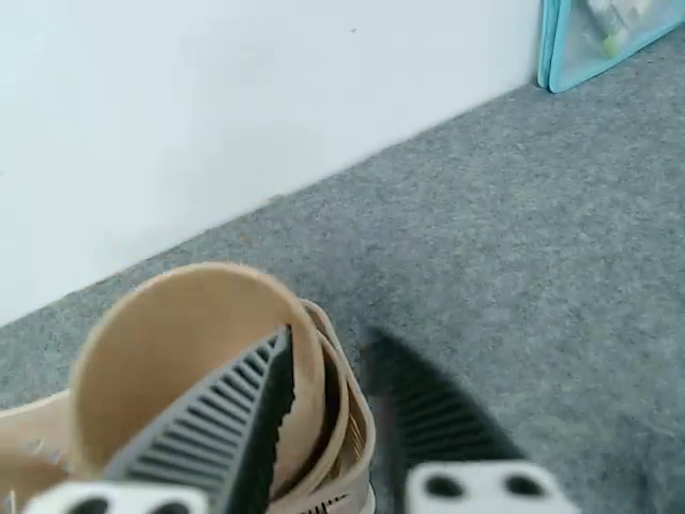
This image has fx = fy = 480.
If I'm looking through this camera, how far away is the surface at (282, 82)? Answer: It's about 43.8 centimetres away.
does the surface at (416, 319) sit further than 21 centimetres away from the lens Answer: yes
Looking from the camera, how much further away is the surface at (40, 232) than the surface at (132, 478)? Answer: Around 35.5 centimetres deeper.
Along the viewing direction, how far away is the surface at (253, 148)? Answer: Approximately 46.9 centimetres.
Does the surface at (678, 198) fall at a range of less than 89 centimetres from the camera? Answer: yes
The surface at (155, 259) is how far from the camera? Answer: Maybe 47.4 centimetres.
Can you estimate how far the surface at (40, 232) is from the surface at (678, 198)? Answer: ~55.5 centimetres
Give me the direct distance from the surface at (416, 319) to the surface at (155, 259). Answer: The distance is about 26.1 centimetres.
